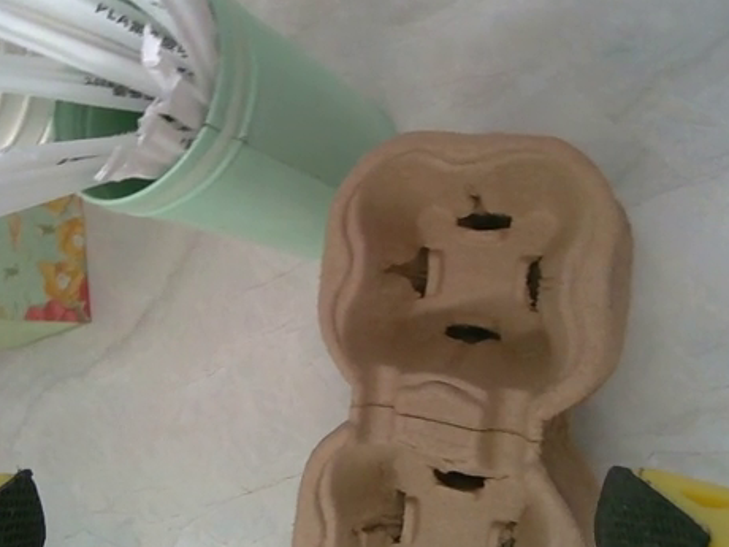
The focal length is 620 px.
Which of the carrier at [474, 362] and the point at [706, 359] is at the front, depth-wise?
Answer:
Pretty sure it's the carrier at [474, 362].
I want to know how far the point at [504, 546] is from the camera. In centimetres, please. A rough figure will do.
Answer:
26 centimetres from the camera.
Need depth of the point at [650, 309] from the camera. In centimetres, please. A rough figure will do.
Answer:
Maybe 30 centimetres.
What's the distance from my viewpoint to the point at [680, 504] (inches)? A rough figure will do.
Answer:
I'd say 3 inches.
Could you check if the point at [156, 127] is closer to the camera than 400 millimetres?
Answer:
Yes
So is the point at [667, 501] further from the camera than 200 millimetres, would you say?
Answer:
No
